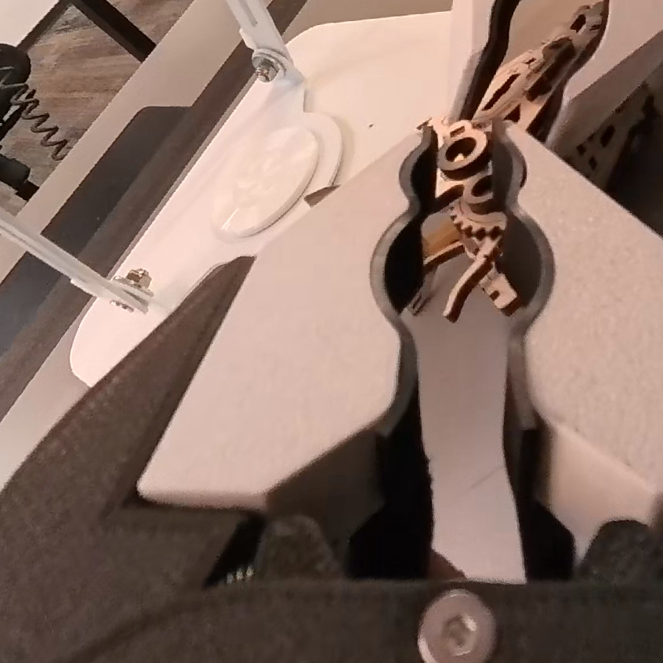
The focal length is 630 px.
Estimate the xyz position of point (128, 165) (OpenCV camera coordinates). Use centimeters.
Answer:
(-12.8, -11.3, 43.8)

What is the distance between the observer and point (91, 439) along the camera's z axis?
0.079 m

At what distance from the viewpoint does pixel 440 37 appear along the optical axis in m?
0.279

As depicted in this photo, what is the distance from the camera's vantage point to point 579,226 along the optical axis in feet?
0.304

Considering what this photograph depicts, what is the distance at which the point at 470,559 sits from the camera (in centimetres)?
17.3

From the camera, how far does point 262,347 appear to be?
85 mm

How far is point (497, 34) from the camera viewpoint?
0.145 meters

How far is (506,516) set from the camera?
0.560 ft

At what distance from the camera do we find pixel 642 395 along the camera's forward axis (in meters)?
0.070

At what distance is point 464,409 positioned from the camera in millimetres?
191

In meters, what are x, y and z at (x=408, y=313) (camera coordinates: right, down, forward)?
(0.029, -0.007, 0.222)

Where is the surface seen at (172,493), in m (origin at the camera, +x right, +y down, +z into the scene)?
(-0.014, 0.015, 0.073)
